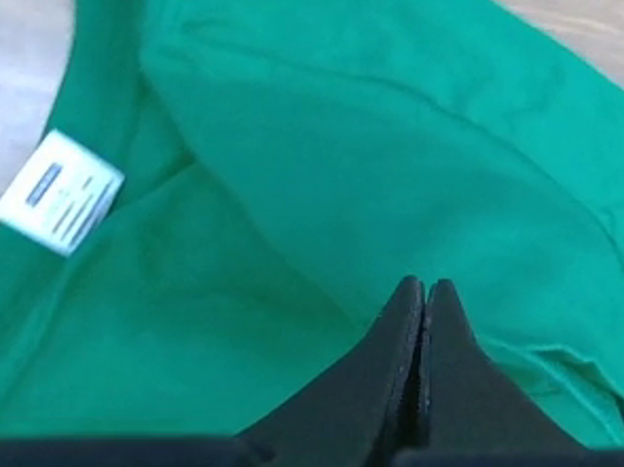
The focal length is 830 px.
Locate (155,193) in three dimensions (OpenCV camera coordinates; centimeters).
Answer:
(-5.1, -1.4, 29.2)

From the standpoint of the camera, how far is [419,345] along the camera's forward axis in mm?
111

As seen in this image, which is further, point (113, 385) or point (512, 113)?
point (512, 113)

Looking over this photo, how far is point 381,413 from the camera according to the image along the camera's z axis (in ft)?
0.29

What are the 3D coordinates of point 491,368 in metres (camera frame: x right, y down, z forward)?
(0.022, 0.016, 0.099)

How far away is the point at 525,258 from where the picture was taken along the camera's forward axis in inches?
12.30

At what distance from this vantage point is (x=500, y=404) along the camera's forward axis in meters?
0.09

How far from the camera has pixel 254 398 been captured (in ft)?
1.00

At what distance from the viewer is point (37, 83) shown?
0.949 feet

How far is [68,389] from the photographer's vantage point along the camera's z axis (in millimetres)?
290

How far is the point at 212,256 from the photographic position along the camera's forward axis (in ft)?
0.98

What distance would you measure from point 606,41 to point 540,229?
0.09 metres

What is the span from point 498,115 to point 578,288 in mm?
76

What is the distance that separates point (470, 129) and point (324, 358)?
102 millimetres

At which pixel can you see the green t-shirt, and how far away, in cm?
(413,163), 30.7 cm

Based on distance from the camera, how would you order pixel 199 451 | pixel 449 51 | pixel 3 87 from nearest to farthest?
pixel 199 451, pixel 3 87, pixel 449 51

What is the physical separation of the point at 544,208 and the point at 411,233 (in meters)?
0.06

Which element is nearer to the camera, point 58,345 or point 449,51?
point 58,345
